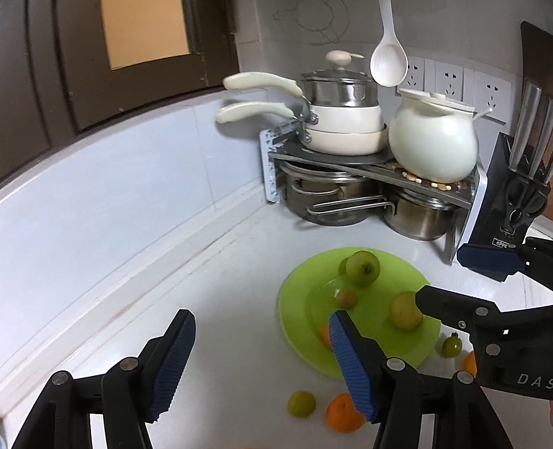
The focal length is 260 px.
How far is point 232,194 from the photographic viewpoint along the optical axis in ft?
1.61

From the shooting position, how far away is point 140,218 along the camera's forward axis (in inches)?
13.39

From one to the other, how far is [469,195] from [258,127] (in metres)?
0.40

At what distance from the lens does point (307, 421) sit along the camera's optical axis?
20.1 cm

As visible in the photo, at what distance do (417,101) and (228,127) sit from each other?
31.3cm

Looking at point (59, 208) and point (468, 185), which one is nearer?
point (59, 208)

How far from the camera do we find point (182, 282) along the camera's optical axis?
381 millimetres

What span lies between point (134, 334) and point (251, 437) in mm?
216

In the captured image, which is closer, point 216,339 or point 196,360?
point 196,360

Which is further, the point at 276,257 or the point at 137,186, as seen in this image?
the point at 276,257

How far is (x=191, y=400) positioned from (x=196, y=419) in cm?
2.4

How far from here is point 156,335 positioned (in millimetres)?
296

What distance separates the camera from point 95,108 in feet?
0.92

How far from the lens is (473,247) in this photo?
15.1 cm

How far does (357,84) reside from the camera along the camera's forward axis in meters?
0.37

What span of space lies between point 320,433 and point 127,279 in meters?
0.33

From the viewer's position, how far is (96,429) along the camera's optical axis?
170mm

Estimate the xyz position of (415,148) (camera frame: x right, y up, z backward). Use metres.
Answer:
(0.198, 0.112, -0.315)

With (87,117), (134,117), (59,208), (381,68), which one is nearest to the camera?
(59,208)

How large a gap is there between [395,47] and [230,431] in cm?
59.0

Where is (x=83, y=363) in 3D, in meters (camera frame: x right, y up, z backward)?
(-0.276, -0.192, -0.246)

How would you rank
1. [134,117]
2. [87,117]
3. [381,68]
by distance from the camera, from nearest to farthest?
[87,117]
[134,117]
[381,68]

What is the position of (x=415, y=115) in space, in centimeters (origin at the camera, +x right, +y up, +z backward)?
(19.6, 15.6, -29.8)
